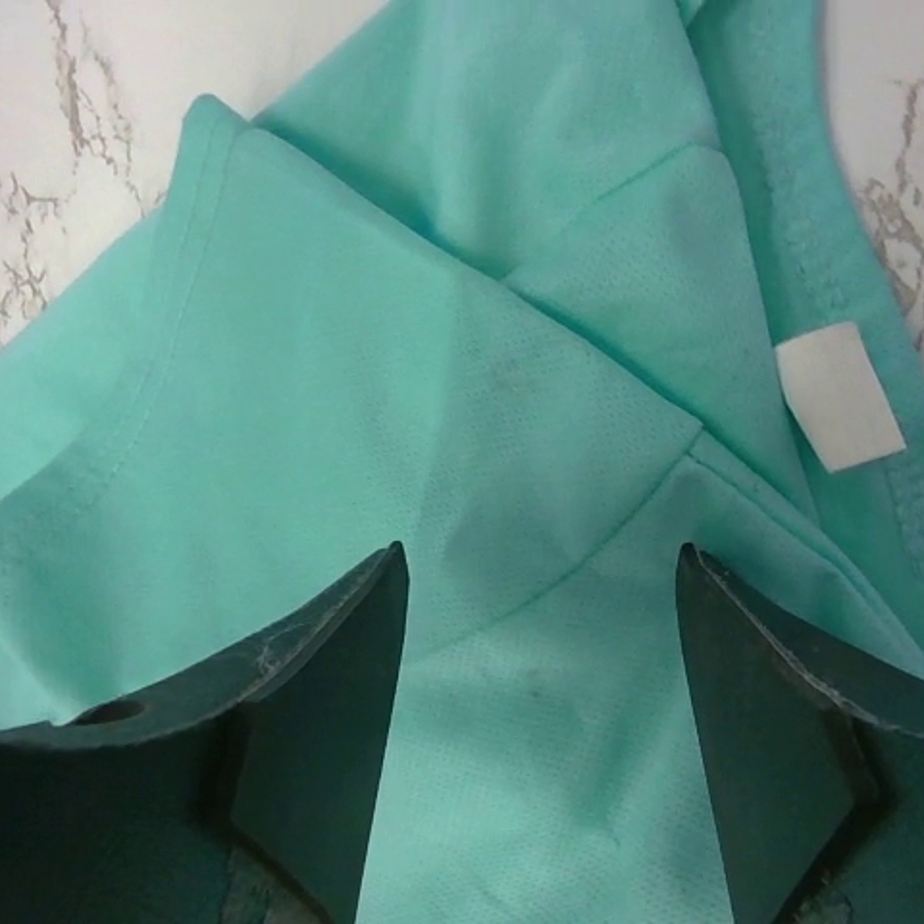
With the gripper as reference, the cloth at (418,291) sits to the left.
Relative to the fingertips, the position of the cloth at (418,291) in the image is higher.
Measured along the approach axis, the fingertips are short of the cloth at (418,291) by 0.05 m.
